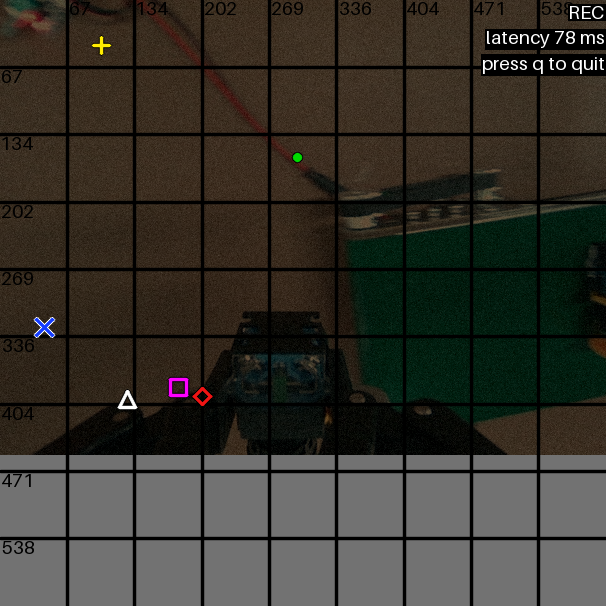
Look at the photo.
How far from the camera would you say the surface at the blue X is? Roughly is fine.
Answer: ~279 millimeters
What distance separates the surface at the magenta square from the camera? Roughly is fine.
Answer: ~304 millimeters
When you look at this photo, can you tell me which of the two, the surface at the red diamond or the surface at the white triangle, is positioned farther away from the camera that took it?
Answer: the surface at the white triangle
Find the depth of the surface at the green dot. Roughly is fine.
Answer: ~275 millimeters
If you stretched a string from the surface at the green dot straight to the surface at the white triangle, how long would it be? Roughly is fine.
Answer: ~241 millimeters
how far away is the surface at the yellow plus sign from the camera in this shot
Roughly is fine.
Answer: ~243 millimeters
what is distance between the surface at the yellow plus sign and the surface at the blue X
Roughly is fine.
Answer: ~211 millimeters
